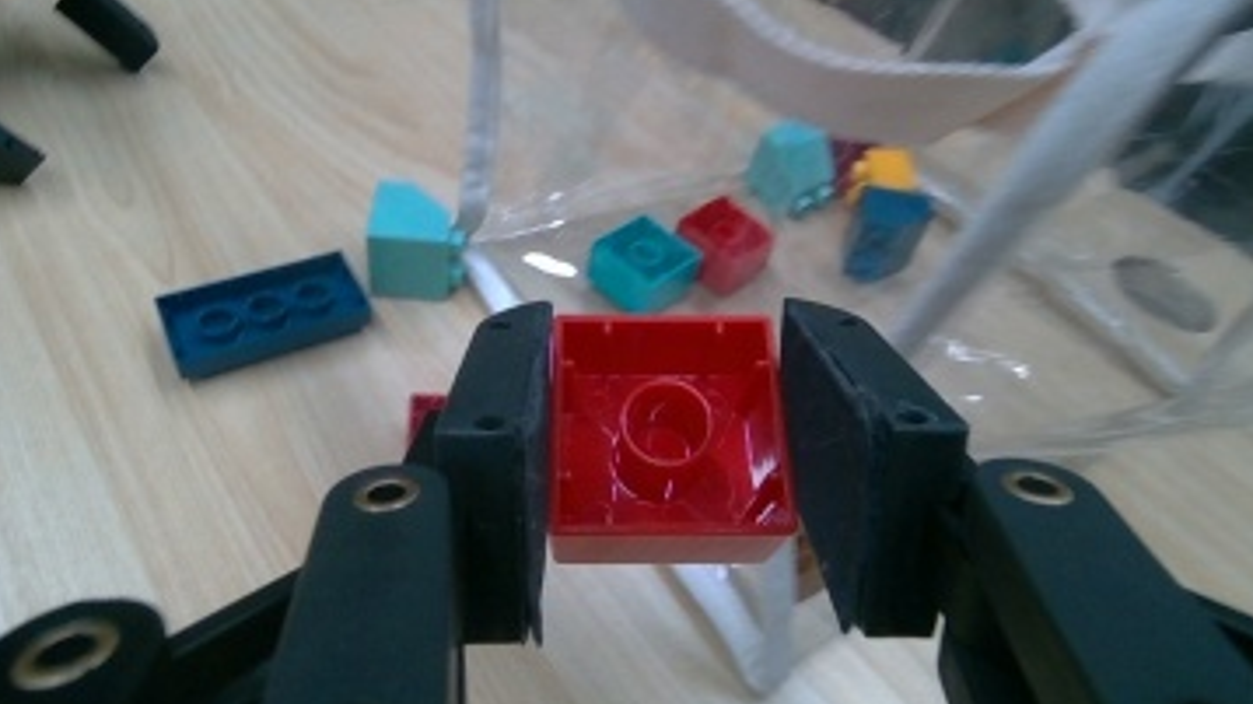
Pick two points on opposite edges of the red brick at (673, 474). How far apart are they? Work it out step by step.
Real span ~ 3.3 cm
Edges: (673, 316), (673, 562)
Apparent span = 562 - 316 = 246 px
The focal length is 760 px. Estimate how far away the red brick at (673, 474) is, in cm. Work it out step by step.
Distance from the camera = focal length * real span / apparent span = 760 * 3.3 / 246 = 10.2 cm
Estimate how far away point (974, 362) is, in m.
0.319
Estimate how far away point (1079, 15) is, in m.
0.280
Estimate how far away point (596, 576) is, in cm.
22.7
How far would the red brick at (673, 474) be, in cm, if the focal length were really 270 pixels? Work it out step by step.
Distance from the camera = focal length * real span / apparent span = 270 * 3.3 / 246 = 3.6 cm
